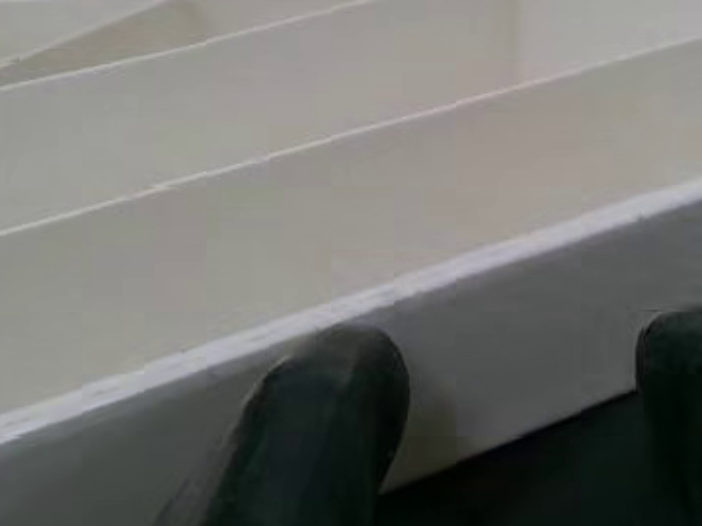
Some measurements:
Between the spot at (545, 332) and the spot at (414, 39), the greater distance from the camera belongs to the spot at (414, 39).
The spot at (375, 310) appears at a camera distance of 9 cm.
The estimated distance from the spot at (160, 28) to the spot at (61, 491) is 12 cm.
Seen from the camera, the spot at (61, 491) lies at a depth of 8 cm.
